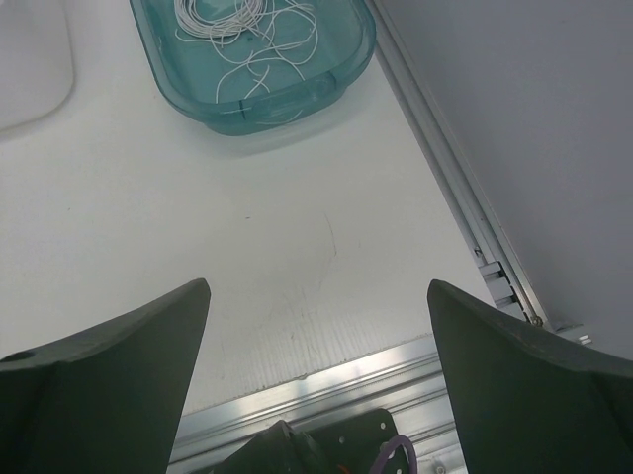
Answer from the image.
The distance from the surface at (472, 109) to the metal rail seen at (465, 197) is 0.105 metres.
The metal rail seen at (465, 197) appears at a camera distance of 0.457 metres.
The camera is separated from the surface at (213, 97) by 0.497 metres.
Along the camera's viewing axis, the surface at (483, 362) is 0.099 metres out.
The range from the camera to the surface at (472, 109) is 0.453 metres.
Comparing the surface at (148, 402) and the surface at (206, 382), the smaller distance from the camera belongs to the surface at (148, 402).
Between the surface at (148, 402) and the surface at (437, 146), the distance is 0.454 metres.
The surface at (550, 118) sits 0.344 metres from the camera.
